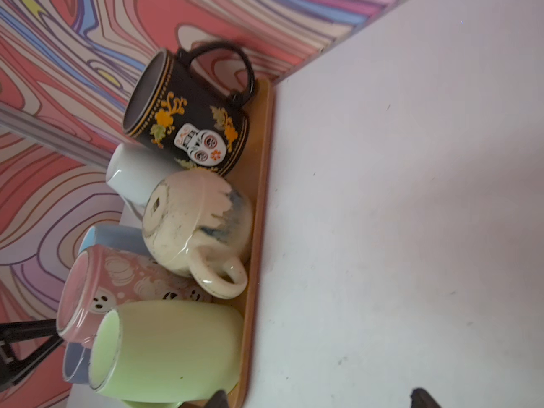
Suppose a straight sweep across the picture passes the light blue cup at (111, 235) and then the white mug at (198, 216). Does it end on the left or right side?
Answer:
Right.
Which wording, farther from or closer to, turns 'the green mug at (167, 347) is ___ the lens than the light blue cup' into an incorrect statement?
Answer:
Farther from.
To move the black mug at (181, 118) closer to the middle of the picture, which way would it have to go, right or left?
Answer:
Right.
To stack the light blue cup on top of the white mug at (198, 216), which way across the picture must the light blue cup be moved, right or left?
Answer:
Right.
